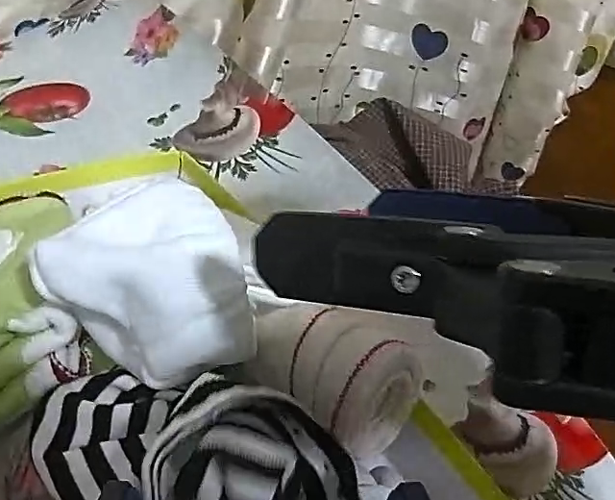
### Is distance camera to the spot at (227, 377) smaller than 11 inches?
yes

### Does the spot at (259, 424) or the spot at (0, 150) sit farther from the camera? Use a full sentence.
Comparing the spot at (259, 424) with the spot at (0, 150), the object at greater depth is the spot at (0, 150).

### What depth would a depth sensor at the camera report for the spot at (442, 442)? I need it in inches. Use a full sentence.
The spot at (442, 442) is at a depth of 8 inches.

